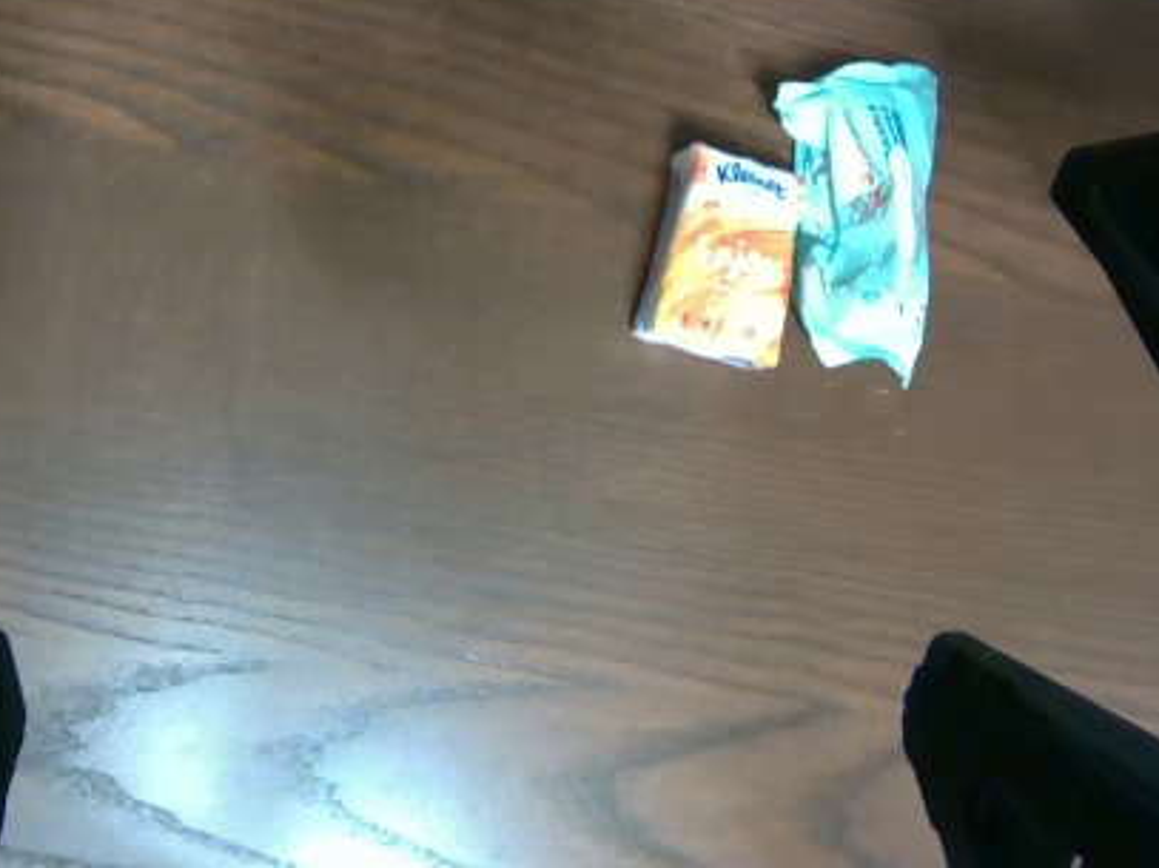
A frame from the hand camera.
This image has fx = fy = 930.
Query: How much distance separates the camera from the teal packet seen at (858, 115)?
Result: About 33.7 cm.
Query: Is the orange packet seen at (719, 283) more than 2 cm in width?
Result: yes
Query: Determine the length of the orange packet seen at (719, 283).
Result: I make the orange packet seen at (719, 283) about 7.3 cm.
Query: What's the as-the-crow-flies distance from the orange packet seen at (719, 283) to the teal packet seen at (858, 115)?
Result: Estimated: 8.1 cm.
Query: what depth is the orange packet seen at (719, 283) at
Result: Somewhere near 33.3 cm.
